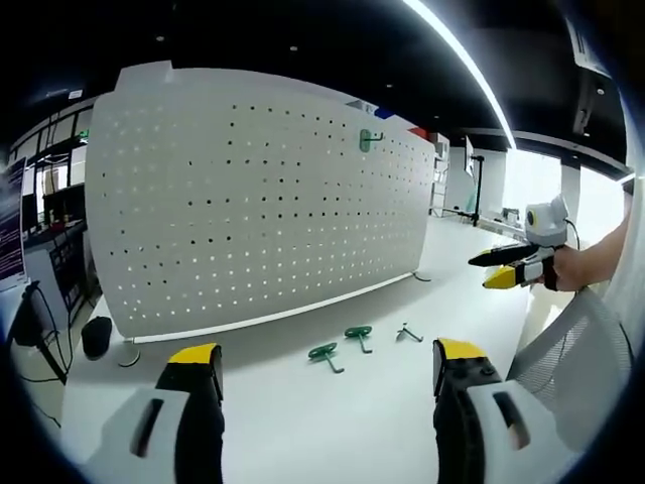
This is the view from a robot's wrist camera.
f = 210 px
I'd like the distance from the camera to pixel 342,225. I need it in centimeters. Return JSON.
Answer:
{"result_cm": 37.7}
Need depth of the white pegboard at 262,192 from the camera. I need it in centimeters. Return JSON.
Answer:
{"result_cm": 28.2}
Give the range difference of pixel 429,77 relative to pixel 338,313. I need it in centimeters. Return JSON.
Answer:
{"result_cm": 176.3}
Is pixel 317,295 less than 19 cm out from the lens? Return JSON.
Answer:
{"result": false}
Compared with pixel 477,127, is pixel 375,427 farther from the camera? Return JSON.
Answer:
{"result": false}
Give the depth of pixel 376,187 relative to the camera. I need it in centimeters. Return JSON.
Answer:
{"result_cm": 39.8}
